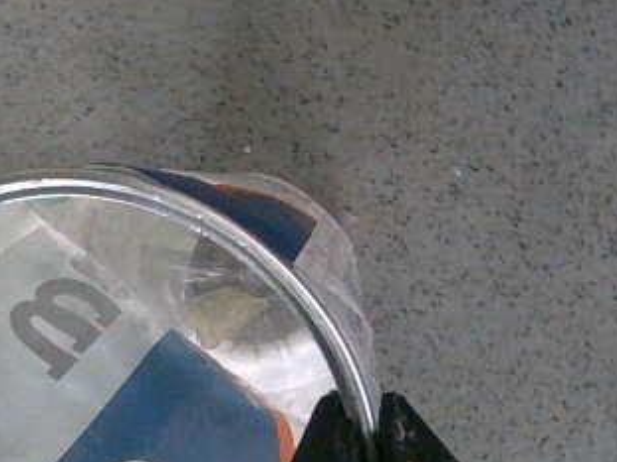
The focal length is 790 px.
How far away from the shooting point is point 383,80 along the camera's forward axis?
28.7 centimetres

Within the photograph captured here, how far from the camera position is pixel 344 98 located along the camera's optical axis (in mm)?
290

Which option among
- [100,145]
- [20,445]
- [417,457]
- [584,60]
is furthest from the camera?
[100,145]

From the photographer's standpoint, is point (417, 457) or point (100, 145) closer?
point (417, 457)

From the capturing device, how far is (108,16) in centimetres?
29.6

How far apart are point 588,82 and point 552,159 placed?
2.9 centimetres

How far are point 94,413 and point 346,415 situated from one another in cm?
6.6

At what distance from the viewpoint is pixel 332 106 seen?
0.291m

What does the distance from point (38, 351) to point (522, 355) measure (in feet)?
0.669

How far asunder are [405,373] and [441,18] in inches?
5.15

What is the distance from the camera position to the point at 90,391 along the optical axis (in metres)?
0.144

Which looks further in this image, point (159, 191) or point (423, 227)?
point (423, 227)

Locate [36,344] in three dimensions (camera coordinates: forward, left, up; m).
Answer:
(0.139, 0.049, -0.020)

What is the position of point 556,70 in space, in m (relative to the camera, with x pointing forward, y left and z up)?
(0.279, -0.086, 0.055)

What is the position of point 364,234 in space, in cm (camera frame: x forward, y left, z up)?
(29.6, -2.0, -0.2)

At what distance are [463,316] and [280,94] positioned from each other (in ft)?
0.349

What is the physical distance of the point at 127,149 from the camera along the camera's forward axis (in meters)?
0.304

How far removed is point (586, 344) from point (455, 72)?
11.0cm

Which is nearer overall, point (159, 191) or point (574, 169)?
point (159, 191)

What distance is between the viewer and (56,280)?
0.138m

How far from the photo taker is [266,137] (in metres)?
0.296

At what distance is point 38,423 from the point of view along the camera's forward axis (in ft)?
0.447

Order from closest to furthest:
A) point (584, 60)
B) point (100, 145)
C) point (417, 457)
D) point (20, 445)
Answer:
point (417, 457)
point (20, 445)
point (584, 60)
point (100, 145)
